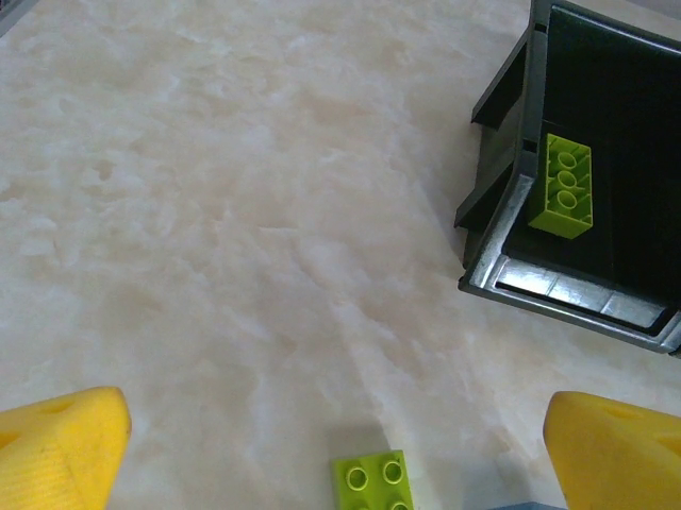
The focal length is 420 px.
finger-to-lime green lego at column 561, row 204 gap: 22.3cm
